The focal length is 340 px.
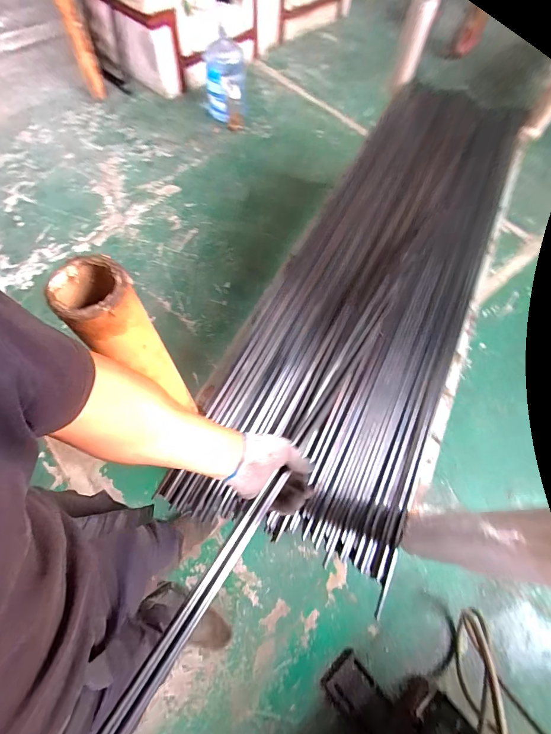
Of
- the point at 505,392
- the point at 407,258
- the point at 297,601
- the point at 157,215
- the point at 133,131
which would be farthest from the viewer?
the point at 133,131

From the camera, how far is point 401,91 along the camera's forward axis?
132.7 centimetres

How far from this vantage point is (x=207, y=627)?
1.090 m

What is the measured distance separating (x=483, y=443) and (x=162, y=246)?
1750 millimetres

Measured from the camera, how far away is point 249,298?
165.3 cm

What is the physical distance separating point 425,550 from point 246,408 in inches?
18.80

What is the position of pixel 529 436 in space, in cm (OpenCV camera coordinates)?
(100.2, 27.4, 134.8)

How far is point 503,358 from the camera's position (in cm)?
152.8

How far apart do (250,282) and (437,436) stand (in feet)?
3.832

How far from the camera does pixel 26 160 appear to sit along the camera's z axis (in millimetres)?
2004

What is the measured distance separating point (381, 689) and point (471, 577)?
46.4 cm

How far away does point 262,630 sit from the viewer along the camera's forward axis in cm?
112.7

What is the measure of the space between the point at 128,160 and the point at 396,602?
2.577 meters

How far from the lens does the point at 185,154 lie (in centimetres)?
213.8

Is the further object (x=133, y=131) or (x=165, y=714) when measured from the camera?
(x=133, y=131)

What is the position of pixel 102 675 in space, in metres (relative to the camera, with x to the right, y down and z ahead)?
(-0.166, 0.297, 0.329)

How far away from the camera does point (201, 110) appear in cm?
204.3

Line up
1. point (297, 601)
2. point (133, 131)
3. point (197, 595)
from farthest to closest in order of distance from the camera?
1. point (133, 131)
2. point (297, 601)
3. point (197, 595)

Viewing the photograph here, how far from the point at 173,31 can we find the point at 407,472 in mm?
2659

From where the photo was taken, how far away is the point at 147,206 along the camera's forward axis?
1881 mm

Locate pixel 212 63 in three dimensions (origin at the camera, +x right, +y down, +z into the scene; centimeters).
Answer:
(-35.9, -172.9, 195.0)

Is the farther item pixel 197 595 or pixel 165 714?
pixel 165 714

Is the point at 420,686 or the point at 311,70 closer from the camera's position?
the point at 420,686
